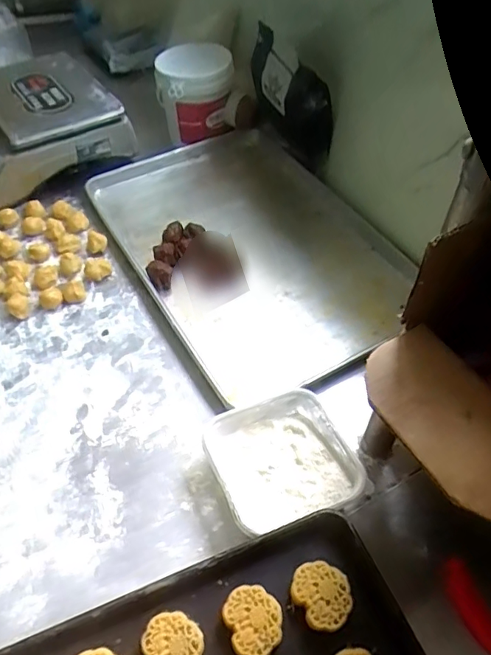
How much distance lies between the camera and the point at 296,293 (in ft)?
2.773

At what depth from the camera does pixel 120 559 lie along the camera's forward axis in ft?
1.904

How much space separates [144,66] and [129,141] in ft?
1.040

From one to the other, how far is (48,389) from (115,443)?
0.133 m

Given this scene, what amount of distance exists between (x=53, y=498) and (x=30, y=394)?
163 mm

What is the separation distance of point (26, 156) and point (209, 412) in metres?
0.566

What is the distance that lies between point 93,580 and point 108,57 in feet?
3.610

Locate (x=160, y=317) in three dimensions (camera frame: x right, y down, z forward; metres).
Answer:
(-0.134, -0.016, 0.803)

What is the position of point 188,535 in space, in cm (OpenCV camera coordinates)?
(-6.7, 24.5, 59.8)

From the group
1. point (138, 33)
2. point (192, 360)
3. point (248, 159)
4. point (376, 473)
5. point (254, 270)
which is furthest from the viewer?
point (138, 33)

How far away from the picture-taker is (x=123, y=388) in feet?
2.363

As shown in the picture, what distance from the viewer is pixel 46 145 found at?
0.902 meters

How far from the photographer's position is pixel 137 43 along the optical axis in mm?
1177

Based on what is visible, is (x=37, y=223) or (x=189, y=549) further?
(x=37, y=223)

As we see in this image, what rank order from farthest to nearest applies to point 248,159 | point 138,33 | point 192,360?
point 138,33 > point 248,159 > point 192,360

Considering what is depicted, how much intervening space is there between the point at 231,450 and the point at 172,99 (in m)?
0.675

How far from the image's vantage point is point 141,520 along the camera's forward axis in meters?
0.606

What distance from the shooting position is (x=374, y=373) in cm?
35.9

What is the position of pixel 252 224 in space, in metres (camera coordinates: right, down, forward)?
(0.013, -0.190, 0.941)

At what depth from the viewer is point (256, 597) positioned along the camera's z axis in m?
0.486

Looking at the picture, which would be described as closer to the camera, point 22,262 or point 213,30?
point 22,262

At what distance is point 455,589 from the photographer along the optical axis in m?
0.556
